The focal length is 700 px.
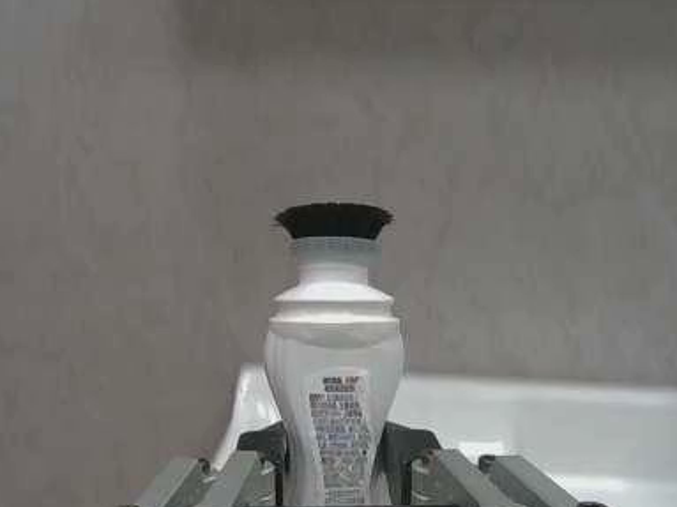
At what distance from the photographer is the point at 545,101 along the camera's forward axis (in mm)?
526

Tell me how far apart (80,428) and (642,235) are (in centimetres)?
47.8

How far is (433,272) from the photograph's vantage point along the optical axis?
1.787 ft

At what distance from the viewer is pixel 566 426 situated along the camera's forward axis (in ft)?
1.736

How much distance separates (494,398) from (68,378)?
1.138 feet

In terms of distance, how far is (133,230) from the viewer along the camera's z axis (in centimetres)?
54.8

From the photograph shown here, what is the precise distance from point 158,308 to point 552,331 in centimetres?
31.3

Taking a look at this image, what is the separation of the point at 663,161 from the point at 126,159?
0.406 metres

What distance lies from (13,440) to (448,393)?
1.217 feet

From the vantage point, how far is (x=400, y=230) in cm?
54.0

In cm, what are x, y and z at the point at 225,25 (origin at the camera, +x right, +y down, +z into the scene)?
(-8.5, -17.0, 52.4)

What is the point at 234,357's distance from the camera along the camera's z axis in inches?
22.02

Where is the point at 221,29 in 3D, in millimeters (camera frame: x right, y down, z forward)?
(-88, -168, 525)

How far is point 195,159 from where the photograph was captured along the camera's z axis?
1.767 ft

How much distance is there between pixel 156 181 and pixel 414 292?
0.220 meters

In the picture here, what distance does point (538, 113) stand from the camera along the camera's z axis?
1.729 feet

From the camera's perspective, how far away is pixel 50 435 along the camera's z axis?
57.6cm

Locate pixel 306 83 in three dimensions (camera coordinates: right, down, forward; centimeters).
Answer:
(-2.5, -12.7, 52.8)
